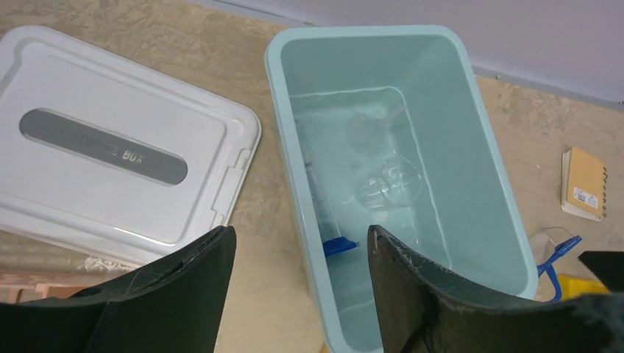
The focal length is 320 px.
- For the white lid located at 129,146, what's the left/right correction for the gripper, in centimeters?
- Left: 19.8cm.
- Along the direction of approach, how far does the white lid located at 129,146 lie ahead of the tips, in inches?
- 7.0in.
